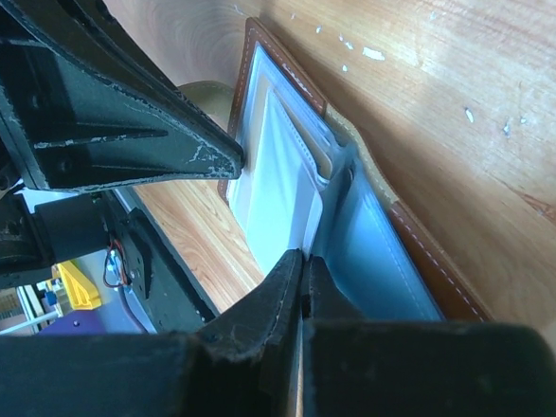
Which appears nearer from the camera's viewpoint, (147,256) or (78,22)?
(78,22)

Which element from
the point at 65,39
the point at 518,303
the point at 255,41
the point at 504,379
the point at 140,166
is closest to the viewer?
the point at 504,379

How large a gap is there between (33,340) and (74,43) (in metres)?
0.141

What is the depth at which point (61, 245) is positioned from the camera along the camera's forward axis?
41.4 centimetres

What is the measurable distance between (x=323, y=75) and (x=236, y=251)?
0.425 feet

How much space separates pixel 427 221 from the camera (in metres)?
0.125

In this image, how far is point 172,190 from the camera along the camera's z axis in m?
0.302

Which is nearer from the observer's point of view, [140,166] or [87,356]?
[87,356]

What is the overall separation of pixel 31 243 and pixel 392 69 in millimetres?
383

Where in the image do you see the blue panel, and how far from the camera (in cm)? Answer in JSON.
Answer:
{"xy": [387, 262], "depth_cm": 12.2}

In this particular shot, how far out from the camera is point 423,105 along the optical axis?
11.6 cm

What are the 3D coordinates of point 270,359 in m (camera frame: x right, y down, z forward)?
(-0.001, 0.022, 0.060)

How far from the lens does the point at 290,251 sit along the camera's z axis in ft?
0.477

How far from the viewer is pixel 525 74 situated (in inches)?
3.57

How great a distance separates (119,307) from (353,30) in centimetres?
56.6

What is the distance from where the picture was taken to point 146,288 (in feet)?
1.358

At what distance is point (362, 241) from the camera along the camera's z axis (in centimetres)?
12.9

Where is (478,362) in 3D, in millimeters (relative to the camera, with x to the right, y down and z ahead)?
(16, 12, 30)
